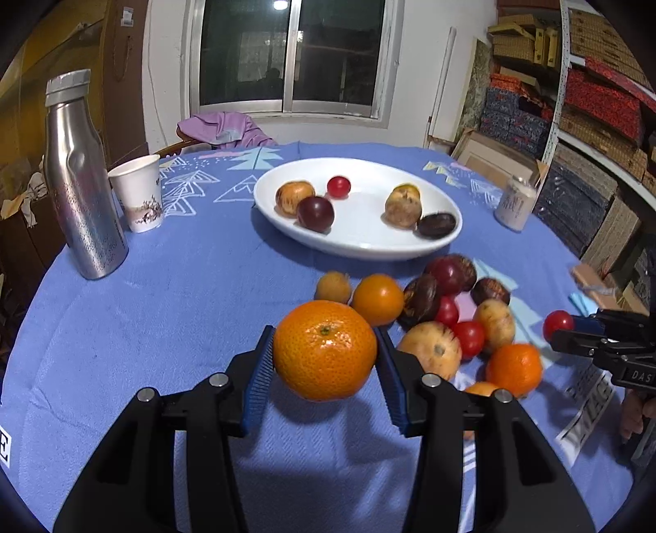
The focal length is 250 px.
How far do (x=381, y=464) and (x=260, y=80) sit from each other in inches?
62.41

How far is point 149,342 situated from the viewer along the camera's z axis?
15.2 cm

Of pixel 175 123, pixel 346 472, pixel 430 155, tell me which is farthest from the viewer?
pixel 175 123

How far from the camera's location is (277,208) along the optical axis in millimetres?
284

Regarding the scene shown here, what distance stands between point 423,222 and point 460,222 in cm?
4.5

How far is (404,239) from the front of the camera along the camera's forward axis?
0.890ft

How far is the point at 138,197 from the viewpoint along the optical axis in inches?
8.91

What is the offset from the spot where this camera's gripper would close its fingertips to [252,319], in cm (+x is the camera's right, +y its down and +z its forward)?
(-5.4, 0.2, 5.3)

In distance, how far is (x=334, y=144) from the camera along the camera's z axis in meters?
0.570

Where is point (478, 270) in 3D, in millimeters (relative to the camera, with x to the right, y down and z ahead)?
(180, 0, 256)

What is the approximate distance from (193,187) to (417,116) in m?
1.457

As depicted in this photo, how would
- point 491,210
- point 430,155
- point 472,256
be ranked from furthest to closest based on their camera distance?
point 430,155 > point 491,210 > point 472,256

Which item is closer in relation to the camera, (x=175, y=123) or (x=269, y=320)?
(x=269, y=320)

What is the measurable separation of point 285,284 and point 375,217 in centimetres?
15.3

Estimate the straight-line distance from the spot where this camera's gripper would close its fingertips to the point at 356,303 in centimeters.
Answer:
5.4

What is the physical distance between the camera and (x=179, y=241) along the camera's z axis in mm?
247

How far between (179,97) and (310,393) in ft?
4.773

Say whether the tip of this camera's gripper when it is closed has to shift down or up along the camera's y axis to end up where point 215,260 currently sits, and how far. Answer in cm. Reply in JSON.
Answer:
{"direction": "up", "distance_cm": 4.5}

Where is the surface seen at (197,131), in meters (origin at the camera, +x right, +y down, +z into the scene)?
(-0.546, -0.593, 0.863)

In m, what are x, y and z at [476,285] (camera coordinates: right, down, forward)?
(0.151, 0.016, 0.218)

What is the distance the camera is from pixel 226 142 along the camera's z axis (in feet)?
2.970

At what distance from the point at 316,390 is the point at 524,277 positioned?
1.035 feet

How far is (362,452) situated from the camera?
11.7 cm

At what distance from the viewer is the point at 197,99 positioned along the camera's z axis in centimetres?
105.0

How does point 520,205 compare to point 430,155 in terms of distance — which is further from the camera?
point 430,155

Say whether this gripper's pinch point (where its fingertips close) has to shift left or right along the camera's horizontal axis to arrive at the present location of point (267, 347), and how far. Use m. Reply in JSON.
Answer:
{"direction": "left", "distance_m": 0.024}
